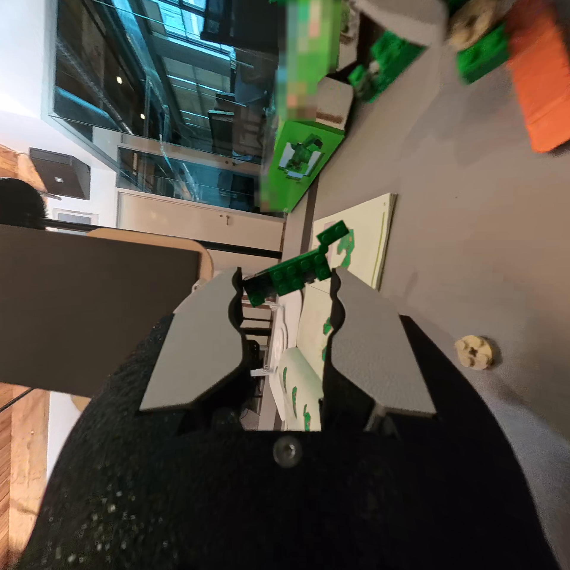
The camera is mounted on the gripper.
Input: How much distance separates the camera from the spot at x=35, y=423? Answer in a sentence.
Output: The spot at x=35, y=423 sits about 336 centimeters away.
Input: Depth of the spot at x=115, y=200 minus depth of the spot at x=43, y=280? Tell me briefly.
Output: Approximately 288 centimeters.
Input: Pick the nearer of the spot at x=544, y=200 and the spot at x=18, y=525. Tell me briefly.
Output: the spot at x=544, y=200
Input: distance from camera to the spot at x=255, y=154? Answer in a sentence.
Output: Its depth is about 364 centimeters.
Input: Estimate how far the spot at x=18, y=525 lies from the spot at x=43, y=280 in the physical scene. Answer in a sentence.
Output: My estimate is 577 centimeters.
